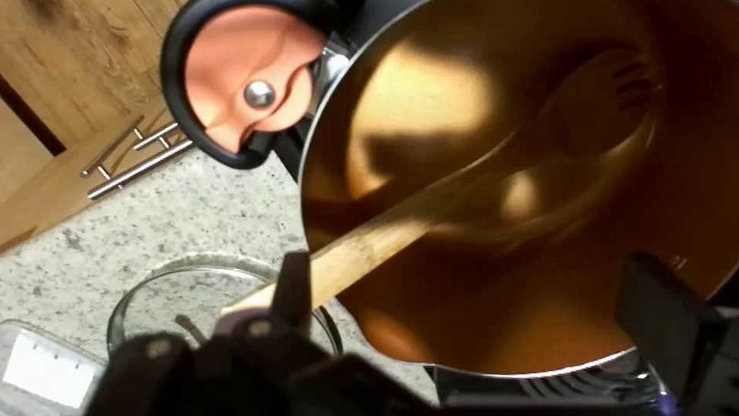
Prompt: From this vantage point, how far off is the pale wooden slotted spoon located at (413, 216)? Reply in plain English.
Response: It's roughly 31.5cm from the lens.

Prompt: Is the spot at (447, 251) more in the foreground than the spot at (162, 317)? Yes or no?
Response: yes

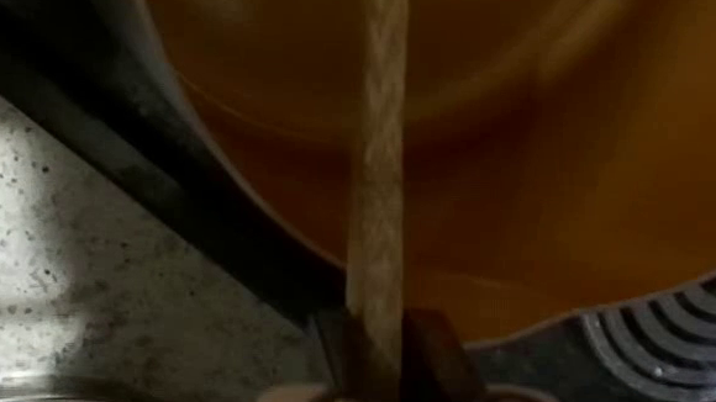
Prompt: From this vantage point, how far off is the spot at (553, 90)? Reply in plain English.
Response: It's roughly 33.6cm from the lens.

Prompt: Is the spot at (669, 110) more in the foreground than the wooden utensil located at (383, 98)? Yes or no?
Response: no

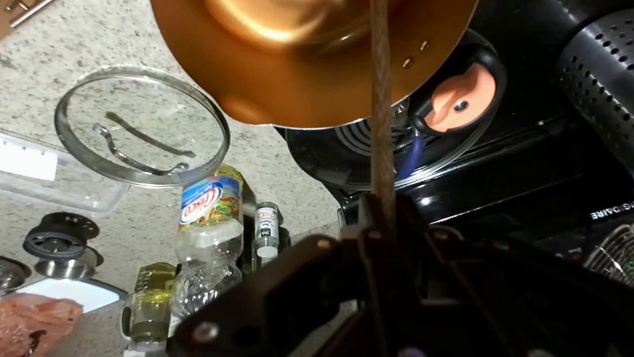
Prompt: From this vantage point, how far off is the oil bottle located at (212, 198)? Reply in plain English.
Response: It's roughly 58.0cm from the lens.

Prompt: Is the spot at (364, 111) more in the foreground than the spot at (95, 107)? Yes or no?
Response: yes

